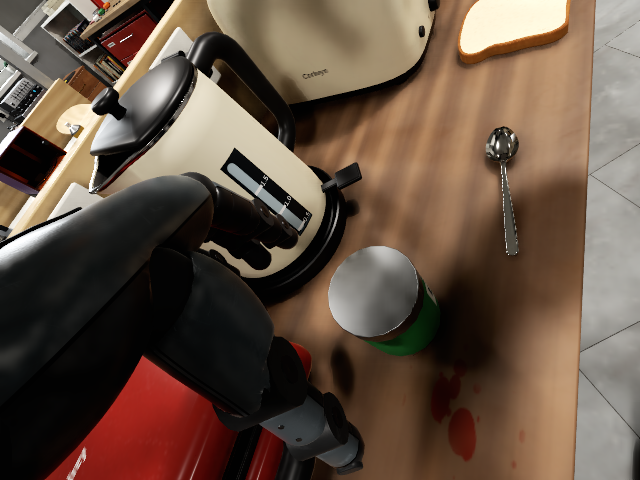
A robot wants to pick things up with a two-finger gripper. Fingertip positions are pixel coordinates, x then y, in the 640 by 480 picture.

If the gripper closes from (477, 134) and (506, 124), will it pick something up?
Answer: No

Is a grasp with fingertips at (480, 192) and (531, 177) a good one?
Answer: Yes

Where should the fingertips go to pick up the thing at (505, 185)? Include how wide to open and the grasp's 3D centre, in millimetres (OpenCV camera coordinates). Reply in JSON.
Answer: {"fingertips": [[488, 182], [521, 173]], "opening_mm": 28, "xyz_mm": [176, -59, 316]}

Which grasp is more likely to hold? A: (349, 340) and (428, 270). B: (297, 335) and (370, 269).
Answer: A

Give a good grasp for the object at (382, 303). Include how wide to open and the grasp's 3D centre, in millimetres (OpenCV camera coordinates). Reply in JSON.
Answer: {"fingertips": [[347, 341], [420, 260]], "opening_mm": 90, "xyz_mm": [53, 50, 274]}

